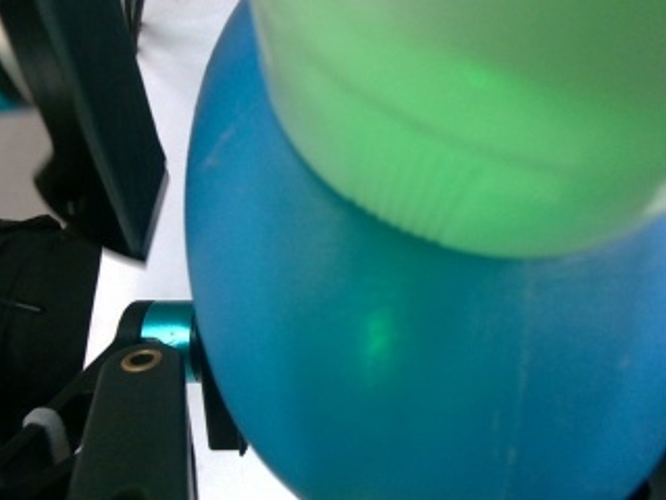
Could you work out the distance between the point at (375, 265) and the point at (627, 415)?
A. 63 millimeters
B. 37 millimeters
B. 37 millimeters

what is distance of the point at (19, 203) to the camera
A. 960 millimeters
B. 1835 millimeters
A. 960 millimeters

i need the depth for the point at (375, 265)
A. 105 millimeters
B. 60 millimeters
B. 60 millimeters

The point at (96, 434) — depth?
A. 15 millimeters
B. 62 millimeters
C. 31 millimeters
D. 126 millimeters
B. 62 millimeters

